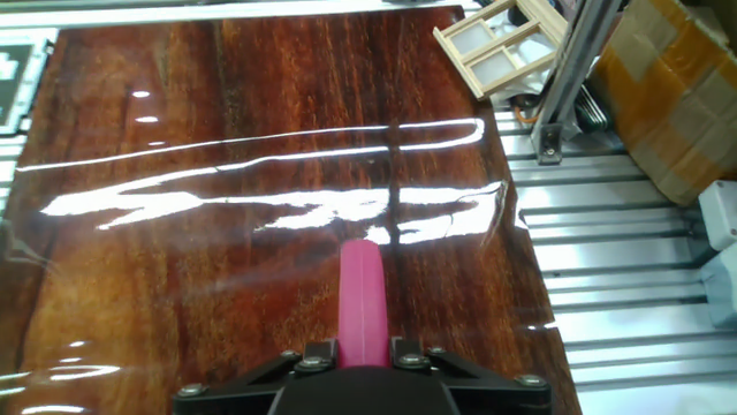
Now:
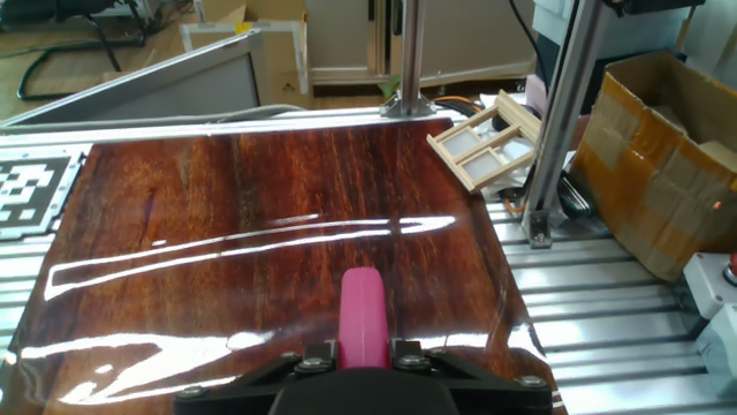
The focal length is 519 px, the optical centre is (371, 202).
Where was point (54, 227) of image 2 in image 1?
[24, 128]
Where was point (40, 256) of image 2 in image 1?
[11, 161]
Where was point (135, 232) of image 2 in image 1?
[112, 135]
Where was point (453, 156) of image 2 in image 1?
[461, 54]
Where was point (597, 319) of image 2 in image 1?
[600, 243]
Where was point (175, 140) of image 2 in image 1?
[150, 25]
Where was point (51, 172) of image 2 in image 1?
[14, 62]
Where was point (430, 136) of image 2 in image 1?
[436, 29]
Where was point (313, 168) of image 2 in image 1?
[306, 65]
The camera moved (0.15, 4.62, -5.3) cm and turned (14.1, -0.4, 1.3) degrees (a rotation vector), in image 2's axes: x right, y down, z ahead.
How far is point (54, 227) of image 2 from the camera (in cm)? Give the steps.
In image 1: (24, 128)
Lens distortion: small
Without the rotation = (24, 128) rotated by (-14.1, 0.4, -1.3) degrees = (30, 264)
Parallax in y = 264 - 227 = 37 px
Pixels from centre = 264 - 202 = 62 px
Depth = (focal length * move down - pixels from centre * move ahead) / parallax = (519 * 4.62 - 62 * (-5.3)) / 37 = (2397.78 - (-328.6)) / 37 = 2726.38 / 37 = 73.7 cm
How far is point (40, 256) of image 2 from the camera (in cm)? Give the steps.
In image 1: (11, 161)
Lens distortion: small
Without the rotation = (11, 161) rotated by (-14.1, 0.4, -1.3) degrees = (12, 298)
Parallax in y = 298 - 256 = 42 px
Pixels from centre = 298 - 202 = 96 px
Depth = (focal length * move down - pixels from centre * move ahead) / parallax = (519 * 4.62 - 96 * (-5.3)) / 42 = (2397.78 - (-508.8)) / 42 = 2906.58 / 42 = 69.2 cm
